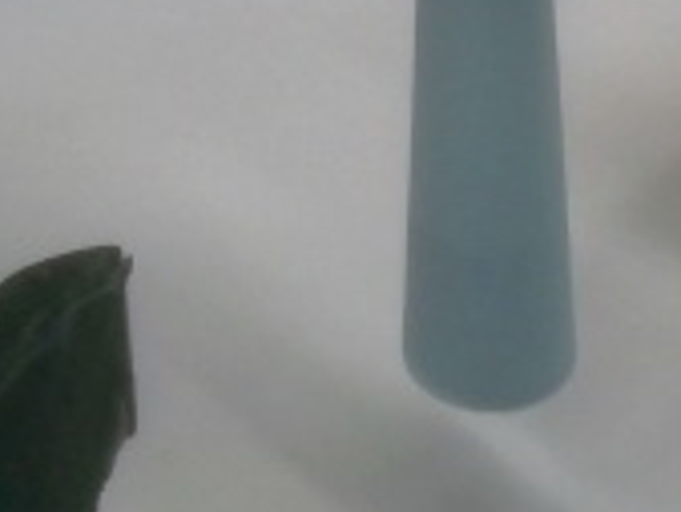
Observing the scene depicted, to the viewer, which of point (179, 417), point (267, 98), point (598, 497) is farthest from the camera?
point (267, 98)

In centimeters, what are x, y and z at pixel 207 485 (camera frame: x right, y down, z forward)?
(-2.9, 5.1, 19.8)

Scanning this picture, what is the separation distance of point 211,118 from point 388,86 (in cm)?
6.2

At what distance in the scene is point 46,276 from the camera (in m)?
0.090

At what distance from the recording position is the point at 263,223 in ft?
0.847

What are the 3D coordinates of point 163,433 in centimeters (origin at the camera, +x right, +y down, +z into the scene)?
(-4.2, 4.2, 21.0)

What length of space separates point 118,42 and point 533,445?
0.803 ft

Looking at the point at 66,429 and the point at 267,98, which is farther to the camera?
the point at 267,98

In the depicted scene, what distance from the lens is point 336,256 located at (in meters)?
0.244

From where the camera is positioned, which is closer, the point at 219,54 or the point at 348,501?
the point at 348,501

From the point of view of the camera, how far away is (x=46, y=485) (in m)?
0.078

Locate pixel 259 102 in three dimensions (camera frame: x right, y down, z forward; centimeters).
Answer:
(-2.8, -5.3, 30.6)

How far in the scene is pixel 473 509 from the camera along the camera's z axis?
0.596ft

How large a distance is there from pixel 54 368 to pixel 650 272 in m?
0.175

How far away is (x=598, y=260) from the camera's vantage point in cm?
22.5

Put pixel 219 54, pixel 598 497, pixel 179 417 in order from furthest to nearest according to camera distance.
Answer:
1. pixel 219 54
2. pixel 179 417
3. pixel 598 497

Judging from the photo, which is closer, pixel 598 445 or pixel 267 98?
pixel 598 445

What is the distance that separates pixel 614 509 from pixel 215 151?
17.1cm

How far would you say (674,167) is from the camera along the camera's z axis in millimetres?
246

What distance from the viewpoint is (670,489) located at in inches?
6.95

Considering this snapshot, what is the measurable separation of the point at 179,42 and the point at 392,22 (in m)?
0.084

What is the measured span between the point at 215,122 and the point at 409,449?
0.489ft

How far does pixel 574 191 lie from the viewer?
0.246 m
